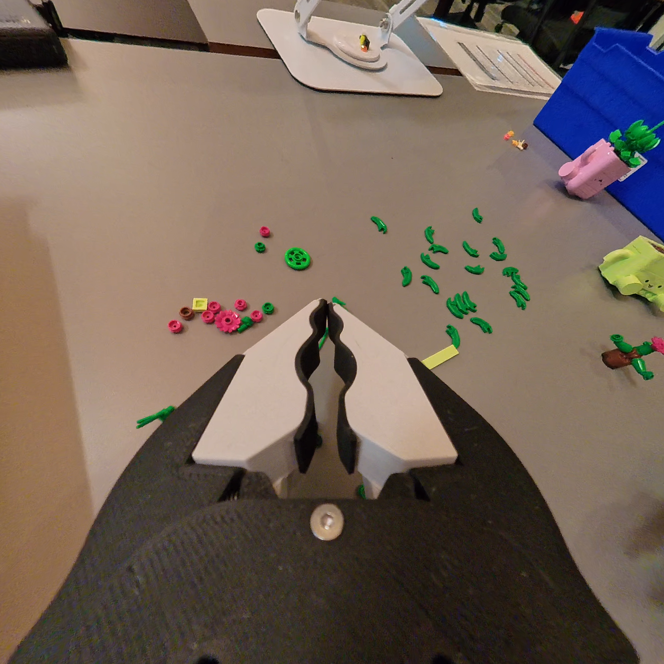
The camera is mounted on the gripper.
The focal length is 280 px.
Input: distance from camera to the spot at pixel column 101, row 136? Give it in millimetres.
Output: 209 millimeters
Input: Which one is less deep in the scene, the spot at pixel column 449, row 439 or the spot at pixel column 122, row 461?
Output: The spot at pixel column 449, row 439
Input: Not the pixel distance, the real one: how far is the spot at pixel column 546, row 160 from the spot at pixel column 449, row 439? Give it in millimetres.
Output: 495 millimeters
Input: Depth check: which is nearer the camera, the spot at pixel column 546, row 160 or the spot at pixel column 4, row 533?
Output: The spot at pixel column 4, row 533
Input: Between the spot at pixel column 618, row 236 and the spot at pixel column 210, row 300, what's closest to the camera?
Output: The spot at pixel column 210, row 300
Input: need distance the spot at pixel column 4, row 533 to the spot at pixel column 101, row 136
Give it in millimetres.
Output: 252 millimeters
